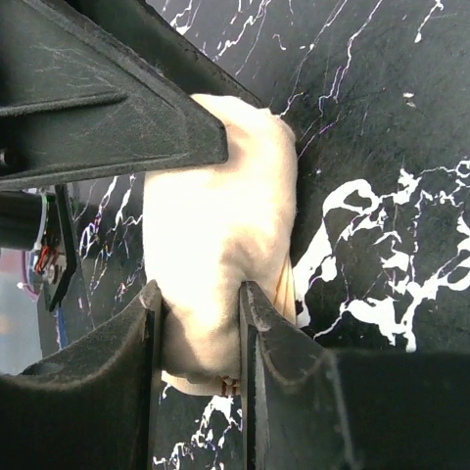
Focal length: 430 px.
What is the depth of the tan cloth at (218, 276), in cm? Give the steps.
Physical span ≈ 10.4 cm
Endpoints: (218, 394), (220, 97)
Apparent span = √((220 - 218)² + (394 - 97)²) = 297 px
Depth = focal length · physical span / apparent span = 430 · 10.4 / 297 = 15.1 cm
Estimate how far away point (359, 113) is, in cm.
14.2
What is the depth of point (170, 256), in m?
0.14
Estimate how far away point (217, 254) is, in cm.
13.4
